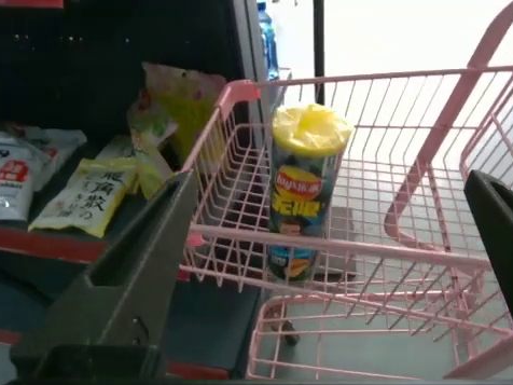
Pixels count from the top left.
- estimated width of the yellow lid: 0.063 m
